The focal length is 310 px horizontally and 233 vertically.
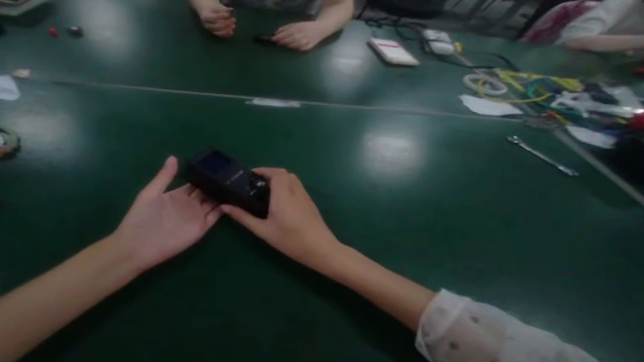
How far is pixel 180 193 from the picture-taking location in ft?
1.027

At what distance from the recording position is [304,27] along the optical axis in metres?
0.692

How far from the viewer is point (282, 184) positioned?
315 mm

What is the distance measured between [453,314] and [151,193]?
0.288 metres

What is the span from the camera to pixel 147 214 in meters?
0.259

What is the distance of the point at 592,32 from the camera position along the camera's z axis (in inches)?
51.97

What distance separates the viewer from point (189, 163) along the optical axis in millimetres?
297

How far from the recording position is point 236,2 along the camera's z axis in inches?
34.97

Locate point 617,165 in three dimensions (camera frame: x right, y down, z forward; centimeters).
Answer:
(49.8, -4.2, 64.6)

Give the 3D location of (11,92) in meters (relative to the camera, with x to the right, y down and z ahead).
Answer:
(-0.483, -0.181, 0.378)

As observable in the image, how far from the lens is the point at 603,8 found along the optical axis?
137.5 cm

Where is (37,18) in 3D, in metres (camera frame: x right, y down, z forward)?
(-0.629, -0.481, 0.530)

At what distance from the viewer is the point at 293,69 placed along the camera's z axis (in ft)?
2.391
